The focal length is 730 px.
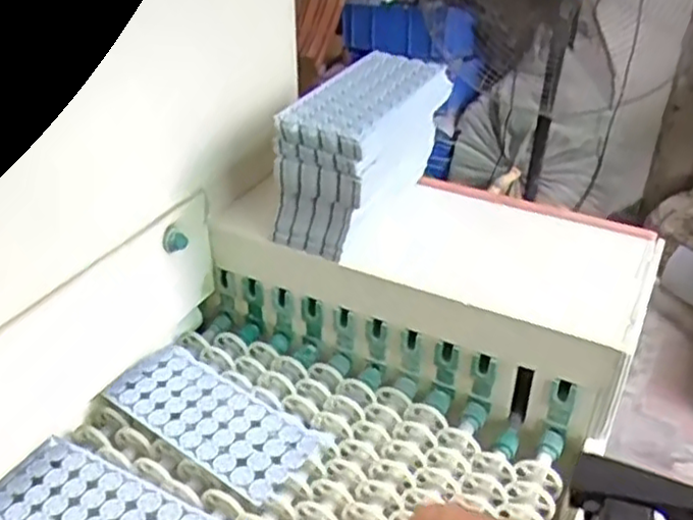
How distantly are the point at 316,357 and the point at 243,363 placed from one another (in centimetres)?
7.6

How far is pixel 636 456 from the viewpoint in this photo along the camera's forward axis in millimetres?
1934

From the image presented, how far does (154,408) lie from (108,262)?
0.448ft

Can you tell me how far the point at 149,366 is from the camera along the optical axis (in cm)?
69.3

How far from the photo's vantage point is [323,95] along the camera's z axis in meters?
0.68

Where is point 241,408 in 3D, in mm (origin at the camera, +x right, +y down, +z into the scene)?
(-94, 132, 650)

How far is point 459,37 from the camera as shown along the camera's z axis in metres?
2.40

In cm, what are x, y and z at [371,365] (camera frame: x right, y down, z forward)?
(2.5, 10.5, 72.4)

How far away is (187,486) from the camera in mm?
587

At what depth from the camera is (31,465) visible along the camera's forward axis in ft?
1.95

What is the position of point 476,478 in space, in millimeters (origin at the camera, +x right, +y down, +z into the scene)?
(107, 180, 600)

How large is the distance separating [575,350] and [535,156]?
1441 millimetres

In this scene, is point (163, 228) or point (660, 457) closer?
point (163, 228)

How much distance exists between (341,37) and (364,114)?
2.23m

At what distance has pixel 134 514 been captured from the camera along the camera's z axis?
55.4cm

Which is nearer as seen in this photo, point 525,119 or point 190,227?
point 190,227

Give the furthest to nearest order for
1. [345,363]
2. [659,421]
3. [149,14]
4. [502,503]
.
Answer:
[659,421] > [345,363] > [149,14] > [502,503]

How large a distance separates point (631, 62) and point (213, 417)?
2.03 metres

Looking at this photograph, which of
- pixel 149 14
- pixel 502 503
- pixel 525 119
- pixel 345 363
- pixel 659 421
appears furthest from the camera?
pixel 525 119

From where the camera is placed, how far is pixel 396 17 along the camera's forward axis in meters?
2.63

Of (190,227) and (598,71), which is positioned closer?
(190,227)

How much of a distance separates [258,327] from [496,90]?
1.89m

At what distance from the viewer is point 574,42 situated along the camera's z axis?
233.9 centimetres
